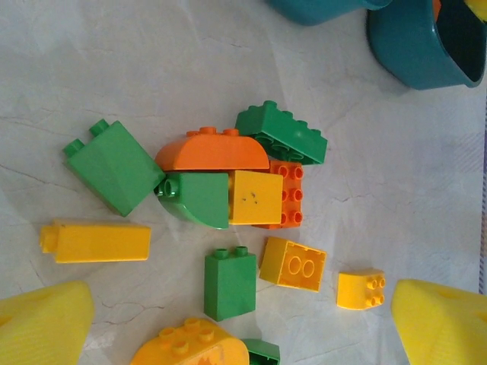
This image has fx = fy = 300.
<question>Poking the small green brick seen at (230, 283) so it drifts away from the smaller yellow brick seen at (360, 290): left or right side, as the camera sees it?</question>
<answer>Right.</answer>
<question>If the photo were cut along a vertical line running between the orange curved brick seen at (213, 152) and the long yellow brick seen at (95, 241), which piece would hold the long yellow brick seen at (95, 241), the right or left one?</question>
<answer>Left.</answer>
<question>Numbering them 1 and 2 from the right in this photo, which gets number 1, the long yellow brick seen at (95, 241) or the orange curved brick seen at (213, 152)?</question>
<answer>The orange curved brick.</answer>
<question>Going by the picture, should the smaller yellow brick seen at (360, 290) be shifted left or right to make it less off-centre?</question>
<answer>Left.</answer>
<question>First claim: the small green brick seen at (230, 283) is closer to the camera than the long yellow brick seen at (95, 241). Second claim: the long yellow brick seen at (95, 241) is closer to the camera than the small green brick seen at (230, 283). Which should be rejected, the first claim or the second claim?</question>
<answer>The first claim.</answer>
